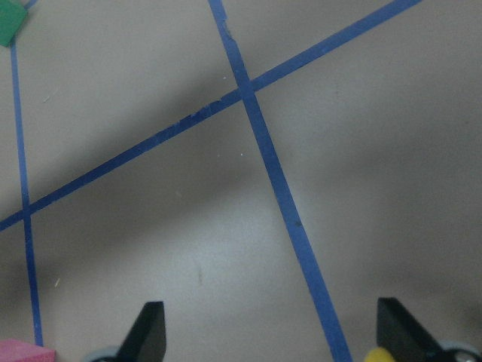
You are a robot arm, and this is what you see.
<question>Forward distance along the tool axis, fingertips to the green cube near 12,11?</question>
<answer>23.9 cm.</answer>
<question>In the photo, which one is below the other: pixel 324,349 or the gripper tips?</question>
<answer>Pixel 324,349.</answer>
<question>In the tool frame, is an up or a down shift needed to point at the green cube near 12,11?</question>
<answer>Up.</answer>
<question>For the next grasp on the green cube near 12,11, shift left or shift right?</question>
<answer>Left.</answer>
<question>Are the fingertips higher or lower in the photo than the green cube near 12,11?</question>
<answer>Lower.</answer>
